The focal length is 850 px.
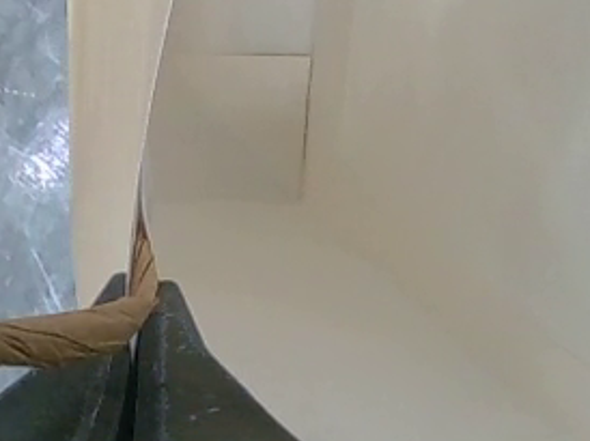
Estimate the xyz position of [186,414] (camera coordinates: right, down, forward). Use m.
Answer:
(-0.011, 0.020, 0.086)

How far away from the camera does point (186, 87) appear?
346 millimetres

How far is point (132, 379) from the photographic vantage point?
99 mm

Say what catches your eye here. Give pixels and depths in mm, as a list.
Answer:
- bag [468,106]: 270 mm

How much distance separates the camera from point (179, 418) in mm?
85

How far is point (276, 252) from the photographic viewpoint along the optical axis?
321mm

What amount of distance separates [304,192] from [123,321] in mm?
249

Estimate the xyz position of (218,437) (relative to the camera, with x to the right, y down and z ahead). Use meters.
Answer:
(-0.007, 0.021, 0.080)

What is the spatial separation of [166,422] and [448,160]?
0.688 ft

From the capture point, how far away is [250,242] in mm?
329

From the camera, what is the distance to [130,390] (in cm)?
9.6

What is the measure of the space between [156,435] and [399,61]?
0.239 m

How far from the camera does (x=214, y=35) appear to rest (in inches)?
13.45

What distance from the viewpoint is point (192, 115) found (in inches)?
13.83

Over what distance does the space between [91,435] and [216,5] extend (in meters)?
0.281
